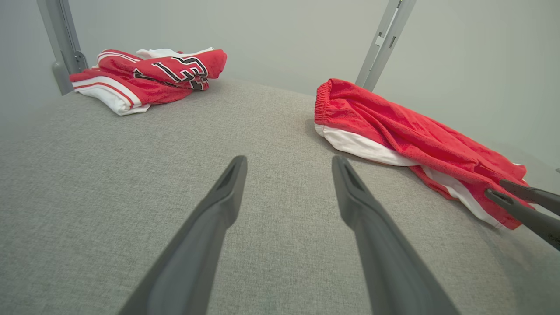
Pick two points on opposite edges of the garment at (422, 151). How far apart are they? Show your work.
Real size ≈ 25.1 cm
Endpoints: (316, 100), (508, 194)
Apparent size = √((508 − 316)² + (194 − 100)²) = 214 px
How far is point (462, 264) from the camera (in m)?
0.21
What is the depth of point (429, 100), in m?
0.78
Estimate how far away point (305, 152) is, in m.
0.29
